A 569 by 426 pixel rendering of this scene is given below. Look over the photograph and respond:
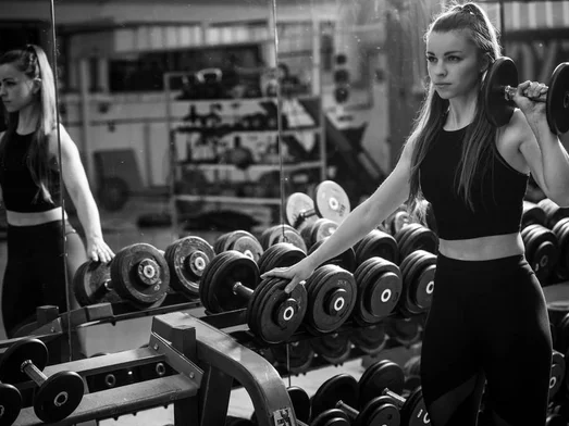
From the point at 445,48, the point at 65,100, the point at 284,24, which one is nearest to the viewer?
the point at 445,48

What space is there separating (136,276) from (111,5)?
3090 millimetres

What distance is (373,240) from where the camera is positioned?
290 centimetres

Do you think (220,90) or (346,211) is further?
(220,90)

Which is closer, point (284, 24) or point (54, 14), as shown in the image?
point (54, 14)

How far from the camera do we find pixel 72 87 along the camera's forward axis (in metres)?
5.90

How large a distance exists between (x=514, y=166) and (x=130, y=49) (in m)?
4.48

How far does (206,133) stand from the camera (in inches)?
269

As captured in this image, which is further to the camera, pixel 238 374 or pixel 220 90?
pixel 220 90

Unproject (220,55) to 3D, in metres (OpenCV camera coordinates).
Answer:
(-0.60, -1.47, 7.20)

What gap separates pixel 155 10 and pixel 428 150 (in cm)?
337

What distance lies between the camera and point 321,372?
13.6ft

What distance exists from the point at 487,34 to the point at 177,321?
1208mm

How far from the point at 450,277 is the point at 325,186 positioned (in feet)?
5.65

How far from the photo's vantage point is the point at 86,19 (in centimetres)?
503

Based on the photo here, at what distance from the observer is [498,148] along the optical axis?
192 centimetres

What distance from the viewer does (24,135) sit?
9.05ft

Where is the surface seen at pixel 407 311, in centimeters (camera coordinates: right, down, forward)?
(44, 35, 277)

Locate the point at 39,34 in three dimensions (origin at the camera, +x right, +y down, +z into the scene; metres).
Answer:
(-0.89, -0.65, 2.80)

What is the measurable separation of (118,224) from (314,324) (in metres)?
2.40

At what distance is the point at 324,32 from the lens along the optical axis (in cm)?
757

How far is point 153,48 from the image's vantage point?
246 inches

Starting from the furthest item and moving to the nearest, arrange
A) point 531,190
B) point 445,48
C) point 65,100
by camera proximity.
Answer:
point 531,190
point 65,100
point 445,48
